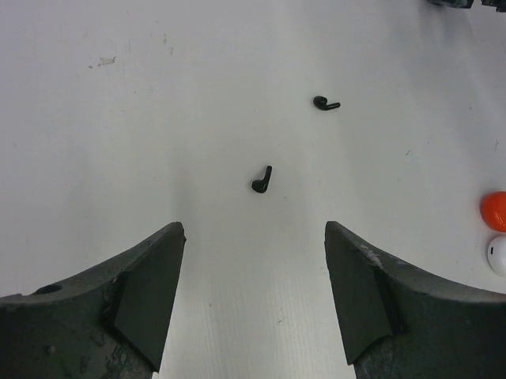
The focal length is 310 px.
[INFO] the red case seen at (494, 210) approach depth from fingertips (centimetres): 12.6
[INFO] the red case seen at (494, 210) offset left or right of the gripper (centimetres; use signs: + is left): -28.1
